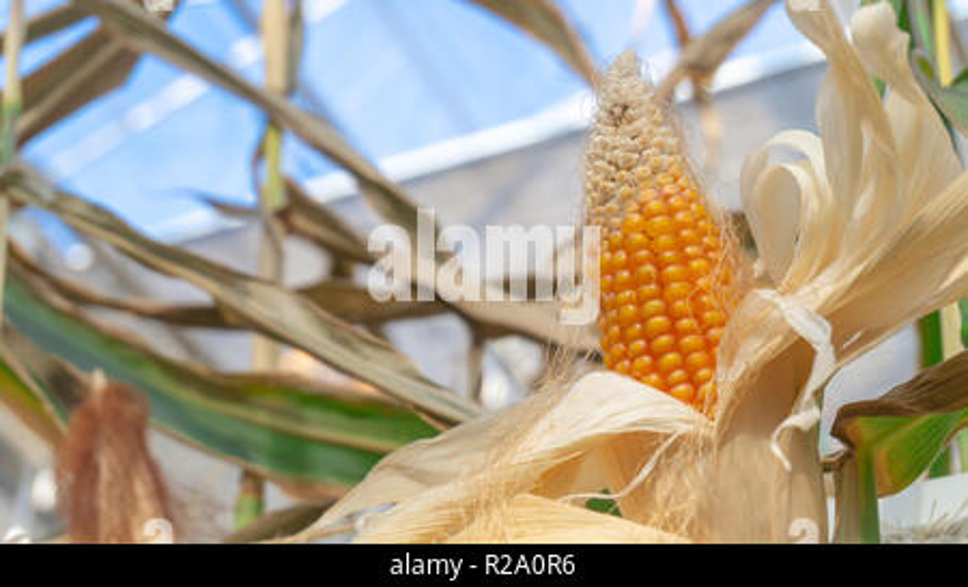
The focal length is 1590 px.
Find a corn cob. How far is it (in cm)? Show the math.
Location: (655, 244)
Edges: (620, 59), (680, 398)
Apparent size = sqrt((680 - 620)^2 + (398 - 59)^2) = 344 px
Physical size: about 12.0 cm
Depth = focal length * physical size / apparent size = 1590 * 12.0 / 344 = 55.5 cm
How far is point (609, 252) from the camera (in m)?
0.558
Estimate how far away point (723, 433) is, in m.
0.526
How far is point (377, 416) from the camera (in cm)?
77.8
